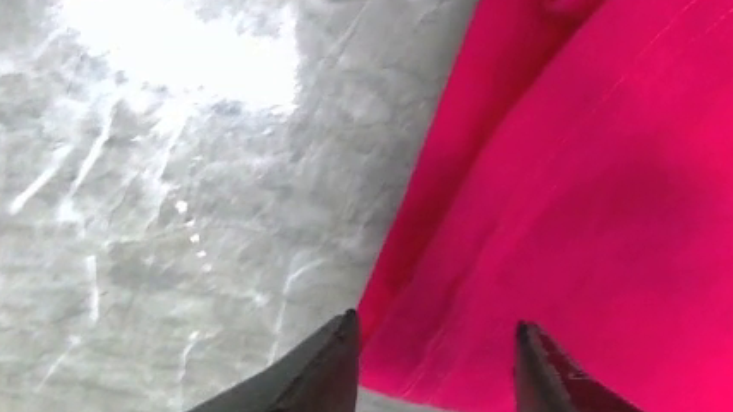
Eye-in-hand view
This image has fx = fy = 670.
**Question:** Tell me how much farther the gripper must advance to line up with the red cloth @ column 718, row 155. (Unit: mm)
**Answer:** 39mm.

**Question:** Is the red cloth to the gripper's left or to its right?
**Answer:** Right.

